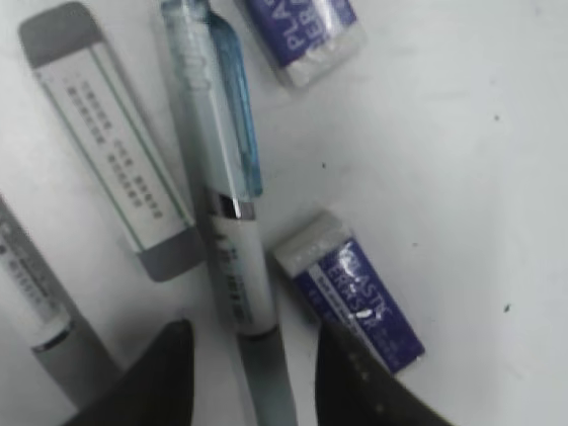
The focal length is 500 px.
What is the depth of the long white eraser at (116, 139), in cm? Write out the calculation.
True size ~ 1.5 cm
Edge pixels: (85, 157), (144, 124)
Size in pixels = sqrt((144 - 85)**2 + (157 - 124)**2) = 68 px
Distance = focal length * true size / size in pixels = 500 * 1.5 / 68 = 11.0 cm
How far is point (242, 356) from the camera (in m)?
0.132
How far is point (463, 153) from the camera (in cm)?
13.5
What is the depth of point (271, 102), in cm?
12.2
